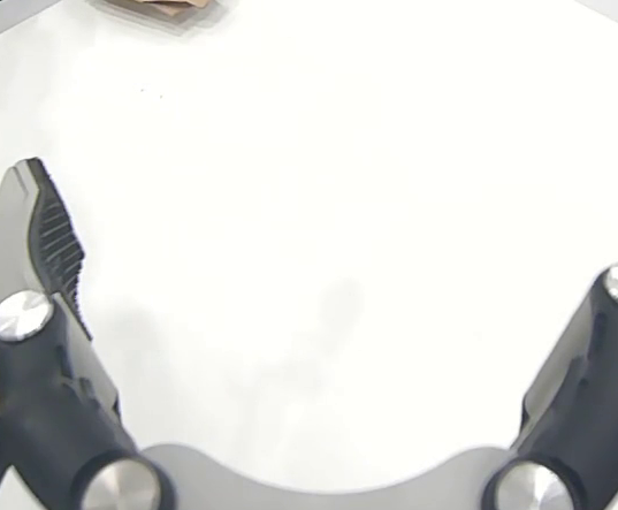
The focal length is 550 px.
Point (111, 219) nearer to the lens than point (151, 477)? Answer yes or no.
No
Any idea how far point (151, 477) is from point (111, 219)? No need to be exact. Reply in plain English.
That's roughly 40 cm.
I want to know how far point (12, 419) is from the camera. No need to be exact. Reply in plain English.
Close to 8 cm.
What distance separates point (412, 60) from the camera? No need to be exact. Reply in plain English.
It's 45 cm away.
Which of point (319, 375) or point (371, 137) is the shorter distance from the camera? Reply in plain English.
Point (319, 375), it seems.
